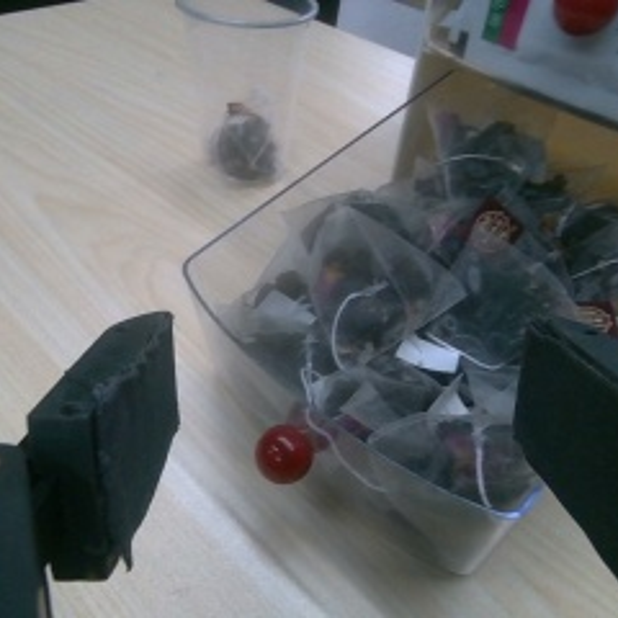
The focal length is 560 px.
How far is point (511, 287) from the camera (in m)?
0.199
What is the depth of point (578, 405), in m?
0.082
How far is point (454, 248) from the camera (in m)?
0.203
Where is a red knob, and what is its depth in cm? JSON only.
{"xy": [284, 454], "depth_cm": 16.3}
